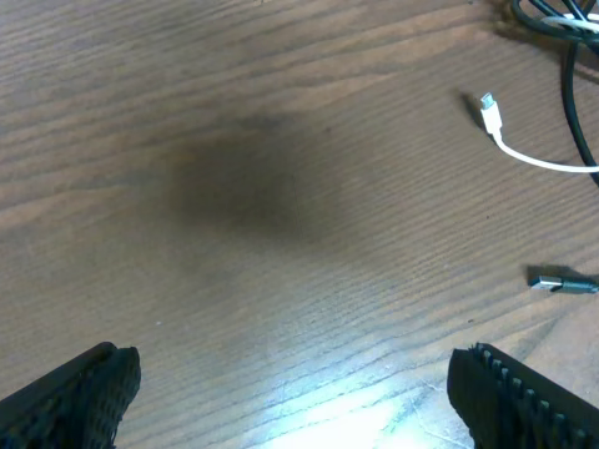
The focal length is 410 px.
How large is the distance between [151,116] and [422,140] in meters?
0.17

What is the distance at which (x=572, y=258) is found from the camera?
0.812 ft

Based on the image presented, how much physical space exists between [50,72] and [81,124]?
0.138 feet

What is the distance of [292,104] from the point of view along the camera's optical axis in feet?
0.85

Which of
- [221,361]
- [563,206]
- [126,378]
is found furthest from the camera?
[563,206]

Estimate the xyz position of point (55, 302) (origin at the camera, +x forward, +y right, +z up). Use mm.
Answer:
(235, -143, -46)

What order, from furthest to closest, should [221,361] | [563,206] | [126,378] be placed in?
[563,206]
[221,361]
[126,378]

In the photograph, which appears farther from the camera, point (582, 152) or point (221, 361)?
point (582, 152)

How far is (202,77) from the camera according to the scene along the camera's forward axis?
0.853 feet

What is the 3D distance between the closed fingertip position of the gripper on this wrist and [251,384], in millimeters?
150

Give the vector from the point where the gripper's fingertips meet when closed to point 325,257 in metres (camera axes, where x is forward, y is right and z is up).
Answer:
(0.148, 0.017, 0.014)

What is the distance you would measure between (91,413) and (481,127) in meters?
0.26

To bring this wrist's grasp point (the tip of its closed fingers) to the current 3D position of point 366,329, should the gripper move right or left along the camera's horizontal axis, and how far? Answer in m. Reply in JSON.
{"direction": "right", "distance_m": 0.041}

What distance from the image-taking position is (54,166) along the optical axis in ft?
0.81

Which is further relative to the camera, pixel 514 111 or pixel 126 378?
pixel 514 111

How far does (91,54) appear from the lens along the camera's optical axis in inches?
10.26

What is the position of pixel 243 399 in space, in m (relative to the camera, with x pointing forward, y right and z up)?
(0.229, -0.032, -0.100)

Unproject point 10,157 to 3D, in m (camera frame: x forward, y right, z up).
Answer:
(0.248, -0.180, 0.042)

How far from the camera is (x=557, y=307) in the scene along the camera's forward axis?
0.796 feet

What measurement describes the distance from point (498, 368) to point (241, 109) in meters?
0.22

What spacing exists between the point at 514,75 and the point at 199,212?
223 millimetres

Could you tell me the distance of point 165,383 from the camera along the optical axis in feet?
0.75

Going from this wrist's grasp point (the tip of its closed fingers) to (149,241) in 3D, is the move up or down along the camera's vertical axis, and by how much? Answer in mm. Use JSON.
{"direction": "up", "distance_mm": 24}

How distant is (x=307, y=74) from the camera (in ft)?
0.86

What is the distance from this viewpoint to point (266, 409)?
0.23 metres

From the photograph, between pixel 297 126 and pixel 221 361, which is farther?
pixel 297 126

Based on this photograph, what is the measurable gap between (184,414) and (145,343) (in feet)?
0.15
